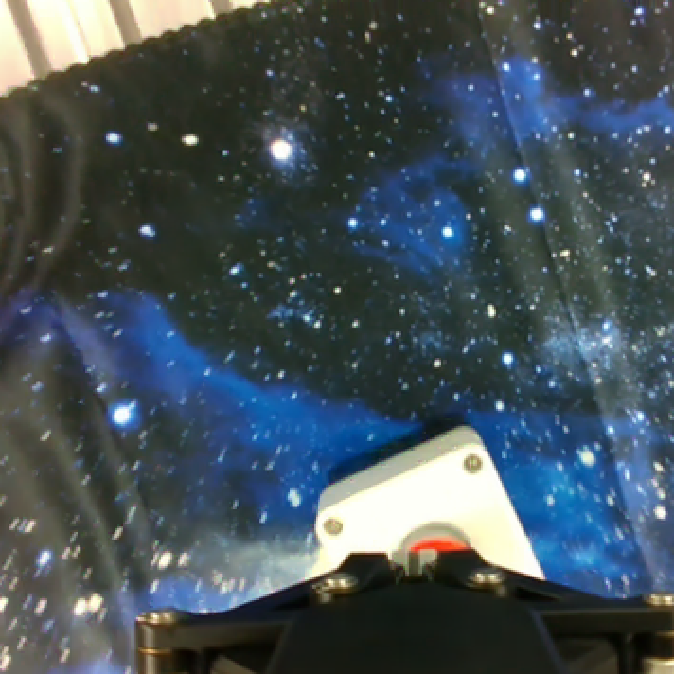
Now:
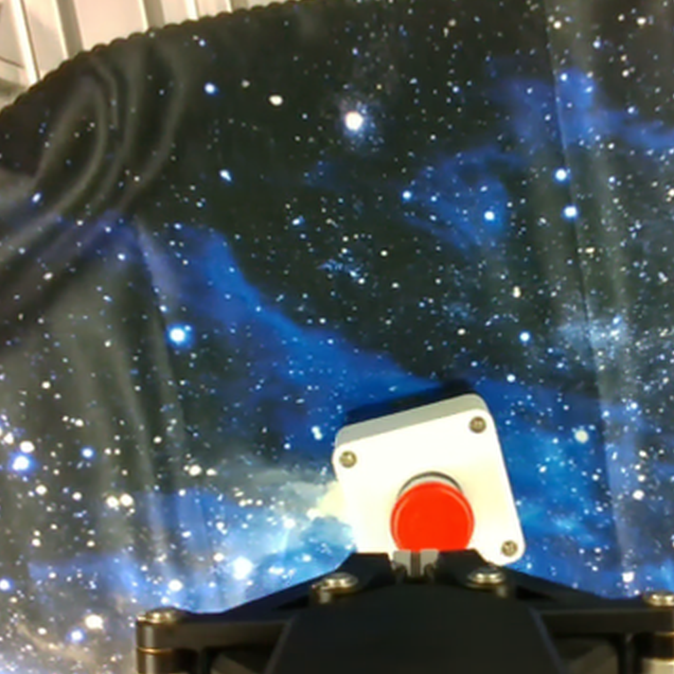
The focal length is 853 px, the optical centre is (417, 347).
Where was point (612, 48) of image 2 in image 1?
[555, 27]
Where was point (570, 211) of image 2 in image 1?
[537, 213]
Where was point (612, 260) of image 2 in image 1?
[591, 260]
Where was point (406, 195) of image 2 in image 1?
[352, 223]
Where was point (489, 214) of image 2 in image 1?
[447, 231]
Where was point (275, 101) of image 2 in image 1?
[189, 141]
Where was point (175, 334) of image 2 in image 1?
[118, 414]
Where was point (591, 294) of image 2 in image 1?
[574, 301]
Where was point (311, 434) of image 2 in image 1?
[288, 501]
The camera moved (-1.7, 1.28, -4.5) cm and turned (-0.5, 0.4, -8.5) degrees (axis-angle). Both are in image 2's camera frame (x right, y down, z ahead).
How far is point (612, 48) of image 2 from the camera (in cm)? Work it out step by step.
Match in image 1: (555, 27)
Lens distortion: small
With the camera's turn undone = (555, 27) rotated by (0.5, -0.4, 8.5) degrees = (596, 42)
Disparity in x = 596 - 612 = -16 px
Pixels from centre = 596 - 417 = 179 px
Depth = (focal length · move right - pixels from centre · move ahead) / disparity = (853 · (-1.7) - 179 · (-4.5)) / (-16) = (-1450.1 - (-805.5)) / (-16) = -644.6 / (-16) = 40.3 cm
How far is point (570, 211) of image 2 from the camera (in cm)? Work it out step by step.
Match in image 1: (537, 213)
Lens distortion: small
With the camera's turn undone = (537, 213) rotated by (0.5, -0.4, 8.5) degrees = (550, 224)
Disparity in x = 550 - 570 = -20 px
Pixels from centre = 550 - 417 = 133 px
Depth = (focal length · move right - pixels from centre · move ahead) / disparity = (853 · (-1.7) - 133 · (-4.5)) / (-20) = (-1450.1 - (-598.5)) / (-20) = -851.6 / (-20) = 42.6 cm
